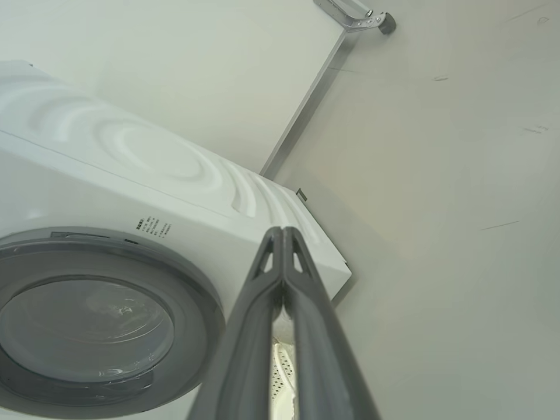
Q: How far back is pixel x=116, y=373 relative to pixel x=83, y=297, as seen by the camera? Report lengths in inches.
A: 3.1
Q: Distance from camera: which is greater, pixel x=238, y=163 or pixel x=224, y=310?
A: pixel x=238, y=163
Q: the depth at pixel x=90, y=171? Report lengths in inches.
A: 16.3
